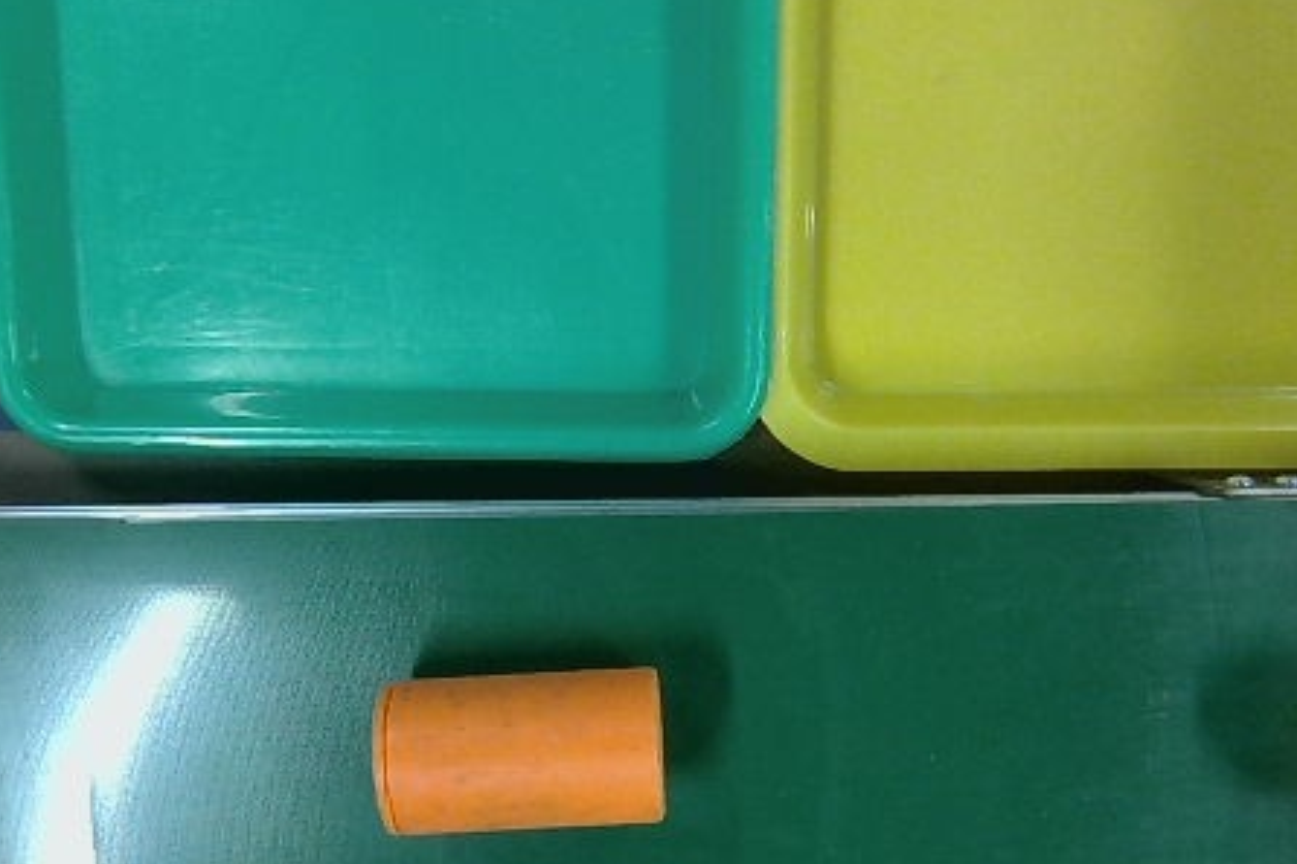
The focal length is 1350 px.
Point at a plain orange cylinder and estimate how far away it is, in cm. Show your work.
Position in the image: (498, 752)
Edges: (373, 759), (661, 744)
Apparent size = √((661 − 373)² + (759 − 744)²) = 288 px
Physical size ≈ 8.2 cm
Distance = focal length × physical size ÷ apparent size = 1350 × 8.2 ÷ 288 = 38.4 cm
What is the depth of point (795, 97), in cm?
42.3
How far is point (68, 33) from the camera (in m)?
0.435
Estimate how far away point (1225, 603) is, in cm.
40.9
